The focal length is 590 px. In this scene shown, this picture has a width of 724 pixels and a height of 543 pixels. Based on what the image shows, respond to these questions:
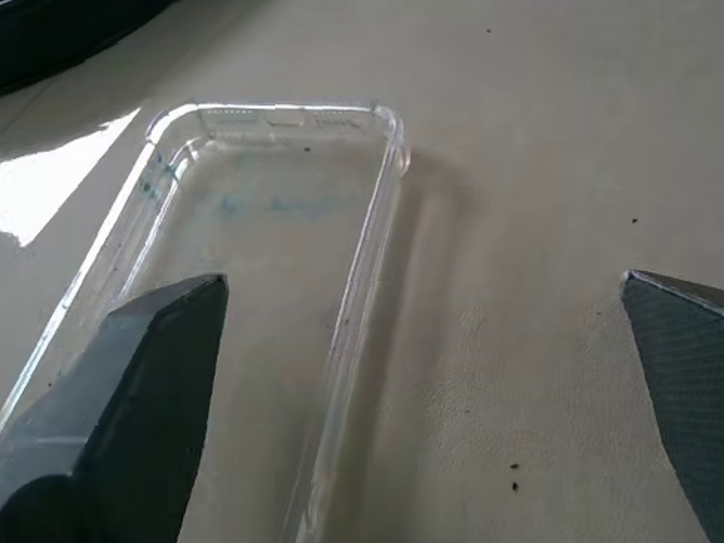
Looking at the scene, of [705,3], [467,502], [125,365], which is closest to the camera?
[125,365]

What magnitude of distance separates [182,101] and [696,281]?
0.123m

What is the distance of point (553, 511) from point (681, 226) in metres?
0.057

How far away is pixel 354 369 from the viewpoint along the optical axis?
0.103 m

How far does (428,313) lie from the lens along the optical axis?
0.106m

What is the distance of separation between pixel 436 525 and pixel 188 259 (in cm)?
7.1

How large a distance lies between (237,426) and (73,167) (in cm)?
8.5

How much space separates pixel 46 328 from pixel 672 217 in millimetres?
123

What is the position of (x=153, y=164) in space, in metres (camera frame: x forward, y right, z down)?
(0.139, -0.049, -0.026)

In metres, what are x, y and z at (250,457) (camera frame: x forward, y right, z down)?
(0.096, -0.018, 0.030)

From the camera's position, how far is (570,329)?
0.100 metres

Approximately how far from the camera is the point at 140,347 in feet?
0.224

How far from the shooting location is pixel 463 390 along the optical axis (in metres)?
0.098

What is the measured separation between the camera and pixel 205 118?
0.474ft

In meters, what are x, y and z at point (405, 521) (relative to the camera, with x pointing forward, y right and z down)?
(0.088, 0.006, 0.037)

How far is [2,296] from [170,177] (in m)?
0.044

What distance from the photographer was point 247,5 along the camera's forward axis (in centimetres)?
16.9

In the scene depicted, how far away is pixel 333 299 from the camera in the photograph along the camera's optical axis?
0.111 meters

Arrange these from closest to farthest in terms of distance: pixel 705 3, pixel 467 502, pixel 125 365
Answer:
1. pixel 125 365
2. pixel 467 502
3. pixel 705 3

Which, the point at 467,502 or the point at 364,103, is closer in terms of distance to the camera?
the point at 467,502

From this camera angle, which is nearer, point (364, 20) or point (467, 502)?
point (467, 502)

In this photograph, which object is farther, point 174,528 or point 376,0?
point 376,0

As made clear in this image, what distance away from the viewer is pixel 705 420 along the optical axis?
0.077 meters
